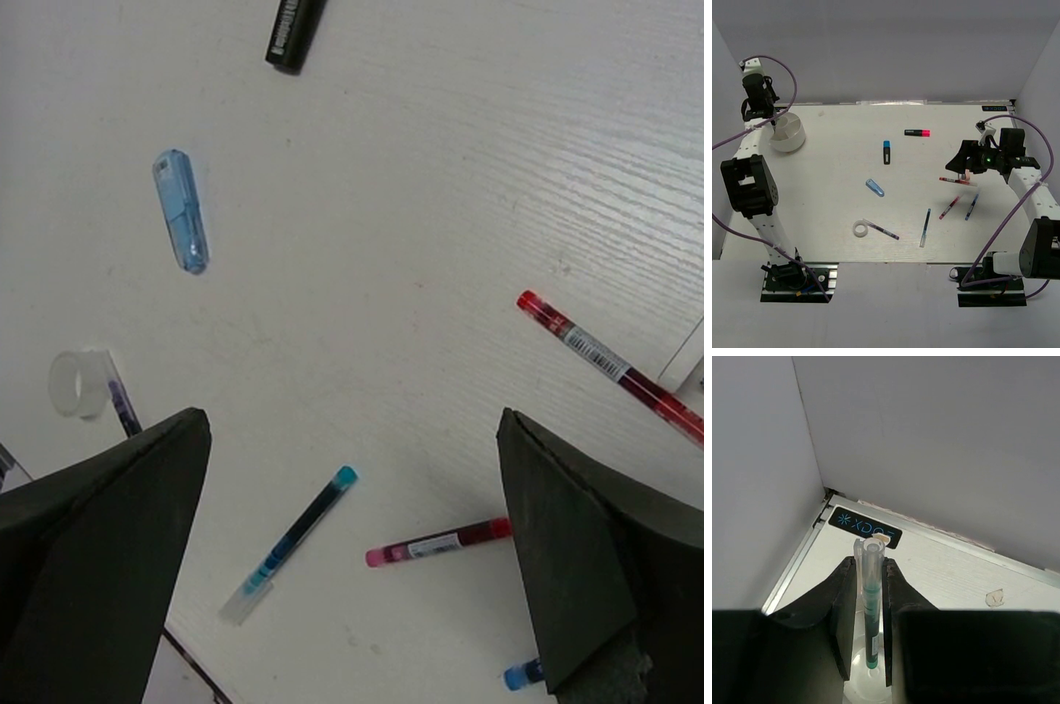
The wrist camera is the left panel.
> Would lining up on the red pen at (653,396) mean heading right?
Yes
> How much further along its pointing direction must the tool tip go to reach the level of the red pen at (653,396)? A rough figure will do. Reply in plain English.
Along the tool axis, the red pen at (653,396) sits beyond the tool tip by 6 cm.
